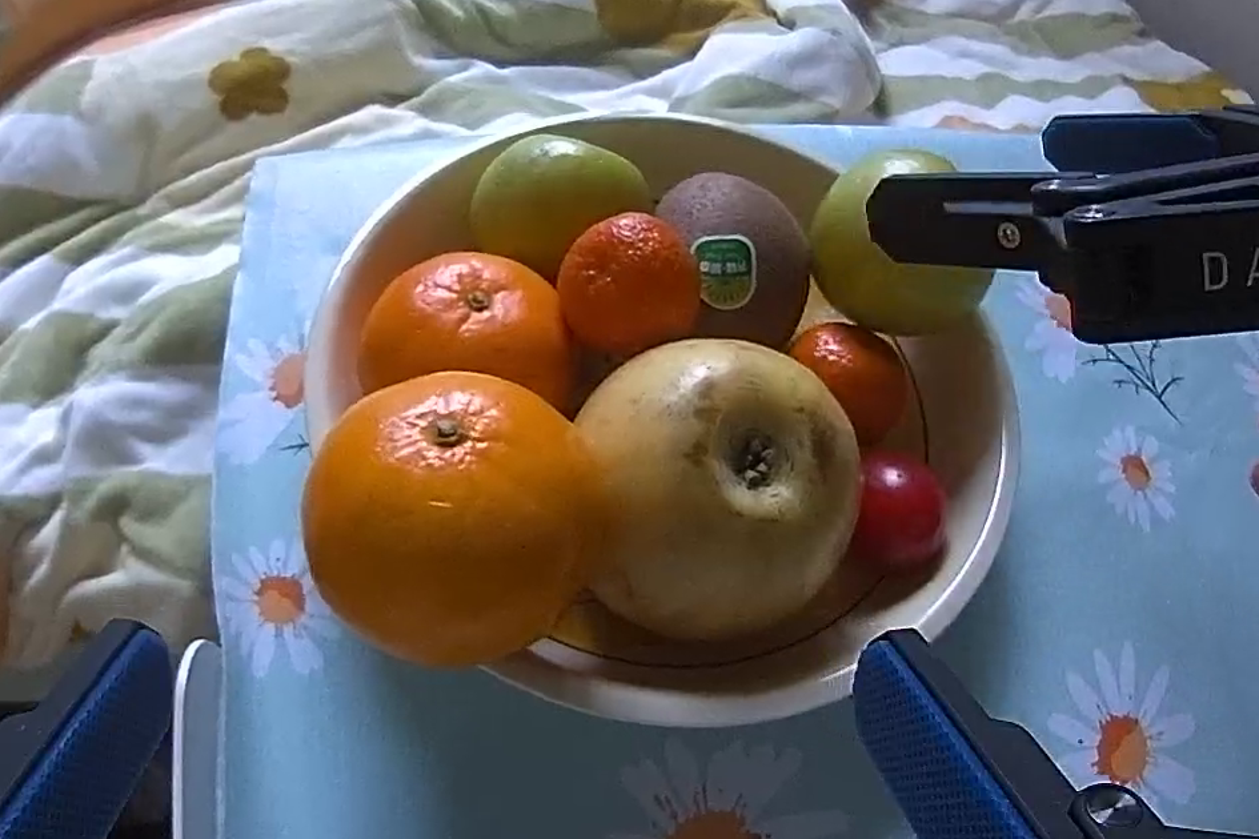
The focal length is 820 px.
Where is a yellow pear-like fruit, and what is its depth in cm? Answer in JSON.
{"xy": [717, 489], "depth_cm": 16.0}
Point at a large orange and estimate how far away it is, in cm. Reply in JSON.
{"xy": [444, 516], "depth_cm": 13.6}
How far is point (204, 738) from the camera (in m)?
0.166
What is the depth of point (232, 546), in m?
0.217
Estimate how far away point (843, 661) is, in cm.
17.1
